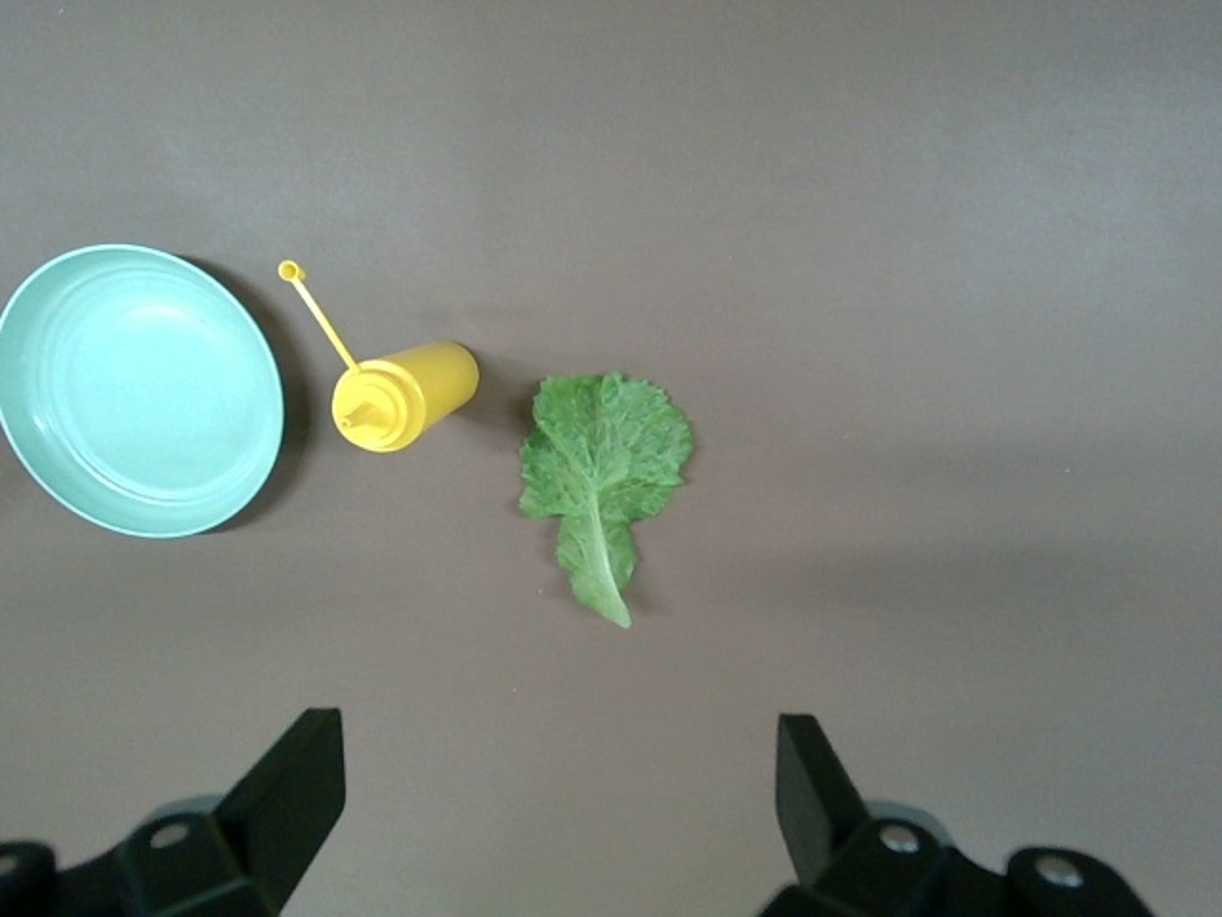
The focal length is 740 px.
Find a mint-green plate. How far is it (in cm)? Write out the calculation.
Pixel: (134, 388)
Opposite edges: (142, 247), (142, 537)
Apparent size = 537 - 247 = 290 px
True size ≈ 19.8 cm
Depth = focal length * true size / apparent size = 740 * 19.8 / 290 = 50.5 cm
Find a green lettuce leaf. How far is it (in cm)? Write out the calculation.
Pixel: (602, 470)
Opposite edges: (561, 568), (630, 378)
Apparent size = sqrt((630 - 561)^2 + (568 - 378)^2) = 202 px
True size ≈ 13.9 cm
Depth = focal length * true size / apparent size = 740 * 13.9 / 202 = 50.9 cm
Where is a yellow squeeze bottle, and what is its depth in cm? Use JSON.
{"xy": [403, 396], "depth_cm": 36.5}
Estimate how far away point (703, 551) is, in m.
0.530
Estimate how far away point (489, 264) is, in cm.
49.1
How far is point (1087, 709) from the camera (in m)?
0.545
